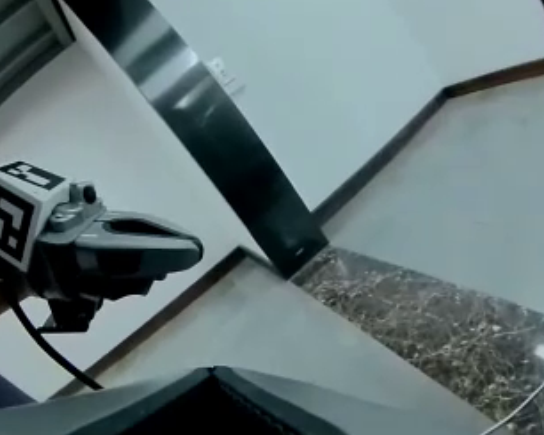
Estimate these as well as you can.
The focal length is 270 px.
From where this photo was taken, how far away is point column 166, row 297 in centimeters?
234 cm.

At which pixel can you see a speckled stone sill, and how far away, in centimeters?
column 452, row 320, 96 cm

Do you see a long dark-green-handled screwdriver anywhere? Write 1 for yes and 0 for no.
0

